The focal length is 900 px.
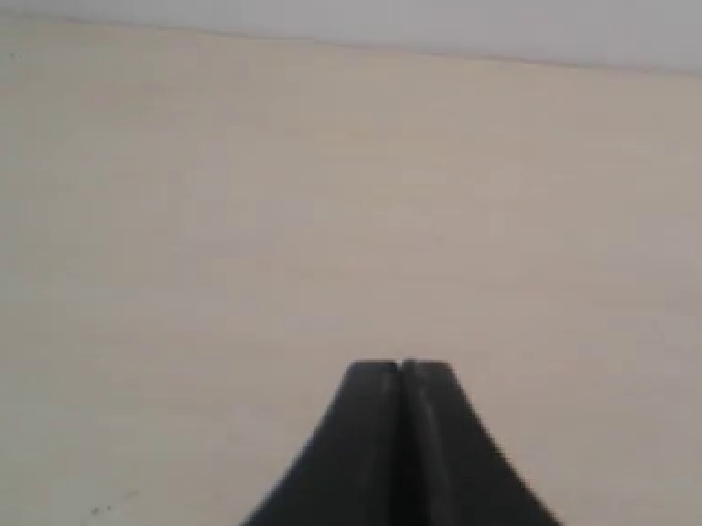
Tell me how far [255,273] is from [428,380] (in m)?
0.336

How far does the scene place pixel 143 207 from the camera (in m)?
0.484

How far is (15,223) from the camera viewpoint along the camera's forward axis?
46.7 centimetres

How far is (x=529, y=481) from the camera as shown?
346mm

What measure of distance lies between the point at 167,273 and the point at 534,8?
0.348 m

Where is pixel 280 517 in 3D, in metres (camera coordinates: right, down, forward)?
(-0.006, 0.022, 0.081)

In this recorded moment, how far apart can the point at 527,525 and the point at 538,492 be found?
0.274m

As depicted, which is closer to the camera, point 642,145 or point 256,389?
point 256,389

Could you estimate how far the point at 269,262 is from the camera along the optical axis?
450 millimetres

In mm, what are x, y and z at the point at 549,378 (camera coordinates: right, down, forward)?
(86, 50, 389)

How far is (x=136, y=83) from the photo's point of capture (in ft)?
1.983

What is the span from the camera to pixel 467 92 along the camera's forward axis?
618 mm

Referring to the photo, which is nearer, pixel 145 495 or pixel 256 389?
pixel 145 495

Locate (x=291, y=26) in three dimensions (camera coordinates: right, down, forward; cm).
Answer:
(-4.4, -17.6, 66.1)

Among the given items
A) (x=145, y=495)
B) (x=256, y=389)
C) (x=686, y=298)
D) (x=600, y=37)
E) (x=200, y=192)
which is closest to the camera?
(x=145, y=495)

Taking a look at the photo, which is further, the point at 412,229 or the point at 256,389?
the point at 412,229

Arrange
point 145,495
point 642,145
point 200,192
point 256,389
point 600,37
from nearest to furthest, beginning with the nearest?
point 145,495, point 256,389, point 200,192, point 642,145, point 600,37

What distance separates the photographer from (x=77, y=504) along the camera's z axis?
0.332 meters

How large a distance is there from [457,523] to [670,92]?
61.6cm

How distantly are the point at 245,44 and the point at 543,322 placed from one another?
355 mm

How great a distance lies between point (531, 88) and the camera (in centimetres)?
62.6

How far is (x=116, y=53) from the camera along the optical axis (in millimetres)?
641

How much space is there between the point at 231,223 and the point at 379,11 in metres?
0.251
